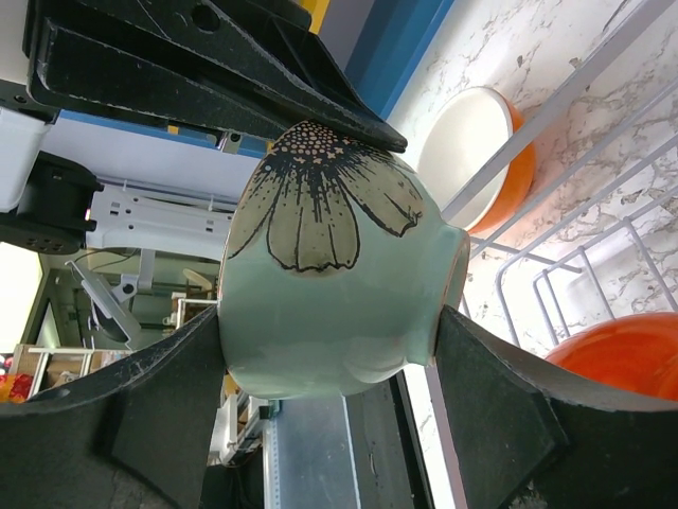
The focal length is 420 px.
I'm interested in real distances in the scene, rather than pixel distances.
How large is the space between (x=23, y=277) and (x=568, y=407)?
15.783 feet

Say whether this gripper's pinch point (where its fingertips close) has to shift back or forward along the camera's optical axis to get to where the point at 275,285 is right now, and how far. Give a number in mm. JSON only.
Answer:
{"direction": "back", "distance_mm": 25}

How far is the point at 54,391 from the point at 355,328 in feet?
0.253

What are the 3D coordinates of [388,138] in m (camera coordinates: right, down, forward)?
(0.019, -0.043, 0.152)

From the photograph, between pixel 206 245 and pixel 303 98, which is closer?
pixel 303 98

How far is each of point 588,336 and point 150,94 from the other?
19.4cm

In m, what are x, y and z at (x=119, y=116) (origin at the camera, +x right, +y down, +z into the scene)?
(-0.087, -0.055, 0.164)

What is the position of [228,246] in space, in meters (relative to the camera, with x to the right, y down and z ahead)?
(-0.033, -0.003, 0.126)

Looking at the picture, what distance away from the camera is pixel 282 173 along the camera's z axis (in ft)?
0.428

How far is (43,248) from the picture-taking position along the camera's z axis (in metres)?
0.439

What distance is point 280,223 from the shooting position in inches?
4.92

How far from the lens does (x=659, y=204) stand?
8.44 inches

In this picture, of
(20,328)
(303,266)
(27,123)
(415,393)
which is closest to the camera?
(303,266)

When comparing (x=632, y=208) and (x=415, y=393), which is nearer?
(x=632, y=208)

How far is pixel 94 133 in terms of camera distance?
2.353ft

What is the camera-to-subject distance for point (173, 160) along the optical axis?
2.628ft

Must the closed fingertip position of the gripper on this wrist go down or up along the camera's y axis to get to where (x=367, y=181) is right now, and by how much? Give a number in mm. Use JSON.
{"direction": "up", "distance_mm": 45}

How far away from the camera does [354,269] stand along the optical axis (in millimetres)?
125

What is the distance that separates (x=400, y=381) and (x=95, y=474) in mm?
426

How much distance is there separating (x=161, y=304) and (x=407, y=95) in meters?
4.525

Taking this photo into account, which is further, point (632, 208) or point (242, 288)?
point (632, 208)

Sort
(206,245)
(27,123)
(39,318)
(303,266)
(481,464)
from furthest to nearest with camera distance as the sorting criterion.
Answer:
(39,318) → (206,245) → (27,123) → (303,266) → (481,464)

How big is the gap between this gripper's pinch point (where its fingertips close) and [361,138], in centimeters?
6.4

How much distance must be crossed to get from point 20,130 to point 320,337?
0.289 meters

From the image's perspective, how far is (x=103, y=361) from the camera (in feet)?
11.070

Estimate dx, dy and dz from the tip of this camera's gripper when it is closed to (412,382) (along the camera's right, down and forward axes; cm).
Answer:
(8.2, 11.4, 29.0)

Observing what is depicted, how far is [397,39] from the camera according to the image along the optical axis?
54.2 centimetres
